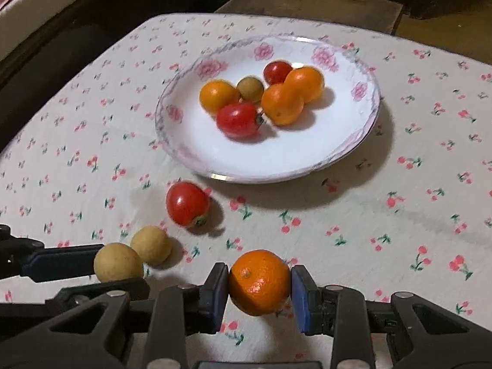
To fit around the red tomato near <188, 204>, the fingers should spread 3.4 cm.
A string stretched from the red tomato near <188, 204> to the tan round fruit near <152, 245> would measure 3.7 cm.
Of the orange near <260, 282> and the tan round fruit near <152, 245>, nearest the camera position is the orange.
